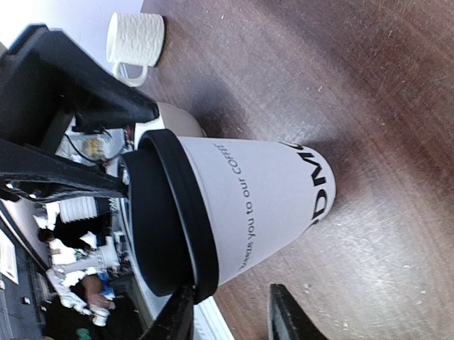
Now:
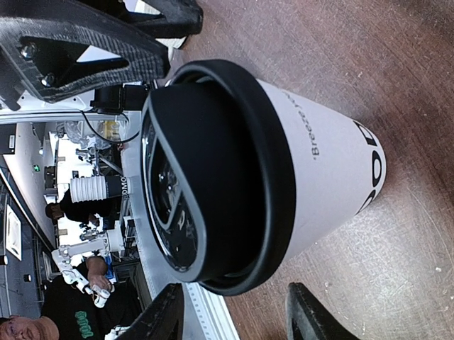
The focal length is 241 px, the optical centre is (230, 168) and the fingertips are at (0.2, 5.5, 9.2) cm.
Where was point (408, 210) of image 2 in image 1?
[373, 213]
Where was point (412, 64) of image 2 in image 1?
[369, 76]
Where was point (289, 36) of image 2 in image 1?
[253, 54]
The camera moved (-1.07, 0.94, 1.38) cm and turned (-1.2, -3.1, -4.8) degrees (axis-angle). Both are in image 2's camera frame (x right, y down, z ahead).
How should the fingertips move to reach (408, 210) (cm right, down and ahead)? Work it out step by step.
In image 1: (373, 213)
Lens distortion: too large to triangulate
Estimated depth ≈ 11.5 cm
Right of the camera ≈ 10.6 cm
Down from the camera ≈ 2.5 cm
From the fingertips = (right, down, depth) - fingertips = (10.6, 2.5, 11.5) - (0.2, 5.5, 9.2) = (10.4, -3.0, 2.3) cm
Between the fingers? no
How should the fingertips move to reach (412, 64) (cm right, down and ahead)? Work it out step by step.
In image 1: (369, 76)
Lens distortion: too large to triangulate
Estimated depth ≈ 10.4 cm
Right of the camera ≈ 10.7 cm
Down from the camera ≈ -6.1 cm
From the fingertips = (right, down, depth) - fingertips = (10.7, -6.1, 10.4) - (0.2, 5.5, 9.2) = (10.5, -11.6, 1.2) cm
Between the fingers? no
